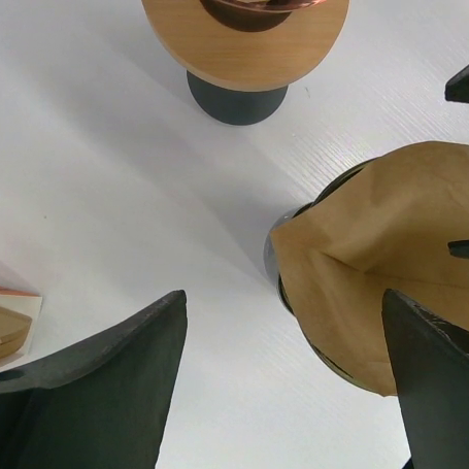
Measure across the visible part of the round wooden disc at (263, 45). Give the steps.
True size ≈ 9.6 cm
Edge pixels: (165, 45), (332, 45)
Size in the image = 332 - 165 = 167 px
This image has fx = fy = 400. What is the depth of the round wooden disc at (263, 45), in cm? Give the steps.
Depth = focal length × true size / size in the image = 400 × 9.6 / 167 = 23.0 cm
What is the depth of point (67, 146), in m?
0.34
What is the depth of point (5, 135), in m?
0.34
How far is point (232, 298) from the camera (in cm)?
37.0
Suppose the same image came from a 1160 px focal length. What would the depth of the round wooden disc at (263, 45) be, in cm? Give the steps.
Depth = focal length × true size / size in the image = 1160 × 9.6 / 167 = 66.7 cm
